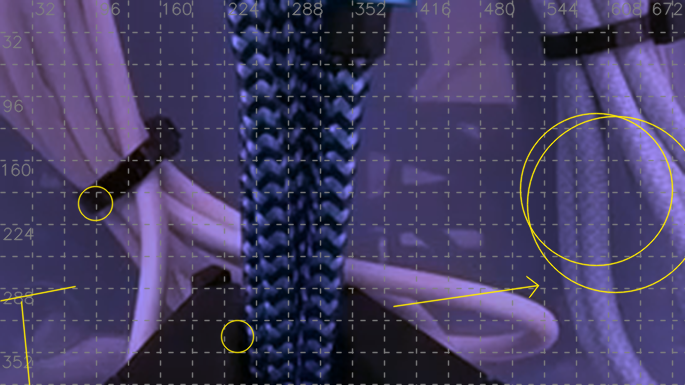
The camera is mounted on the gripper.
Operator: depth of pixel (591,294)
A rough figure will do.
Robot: 6 inches from the camera.
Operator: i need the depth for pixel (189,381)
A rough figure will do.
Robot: Pixel (189,381) sits about 3 inches away.
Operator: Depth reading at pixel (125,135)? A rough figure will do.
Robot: Close to 4 inches.
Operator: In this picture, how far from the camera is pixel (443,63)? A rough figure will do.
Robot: The depth is 6 inches.
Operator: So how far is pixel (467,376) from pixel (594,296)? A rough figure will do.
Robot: Somewhere around 3 inches.
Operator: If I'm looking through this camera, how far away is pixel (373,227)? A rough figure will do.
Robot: The depth is 6 inches.
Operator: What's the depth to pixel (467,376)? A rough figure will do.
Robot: Around 3 inches.
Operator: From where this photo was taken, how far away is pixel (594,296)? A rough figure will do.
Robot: Roughly 6 inches from the viewpoint.
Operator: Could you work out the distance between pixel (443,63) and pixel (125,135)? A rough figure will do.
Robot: 2 inches
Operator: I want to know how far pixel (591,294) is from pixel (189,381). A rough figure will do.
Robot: Roughly 3 inches in a straight line.
